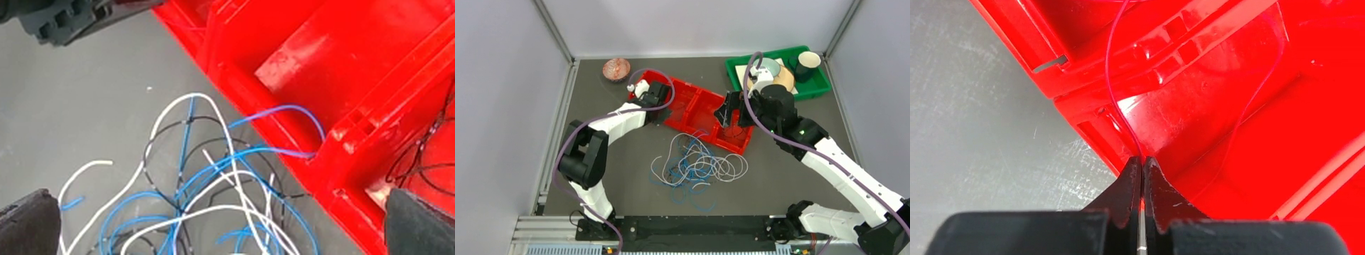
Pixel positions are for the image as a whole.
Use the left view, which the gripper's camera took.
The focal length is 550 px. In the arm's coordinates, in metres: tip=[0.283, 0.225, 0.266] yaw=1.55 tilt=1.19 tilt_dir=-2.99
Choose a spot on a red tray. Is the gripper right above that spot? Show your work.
Red tray: pixel (250, 86)
Where the gripper would land: (362, 252)
Error right in the image: about -0.066 m
Error up in the image: about 0.114 m
Image right, in the arm's axes = (cos(yaw), sin(yaw)) = (cos(1.55), sin(1.55)) = (0.021, 1.000)
Image up, in the arm's axes = (-sin(yaw), cos(yaw)) = (-1.000, 0.021)
Move = error right * image right + error up * image up = -0.066 * (0.021, 1.000) + 0.114 * (-1.000, 0.021) = (-0.115, -0.064) m
Target = tip + move = (0.283, 0.225) + (-0.115, -0.064) = (0.168, 0.161) m
Length of the move = sqrt((-0.115)^2 + (-0.064)^2) = 0.132 m
Lined up (within 0.02 m)? 0.132 >= 0.02, so no
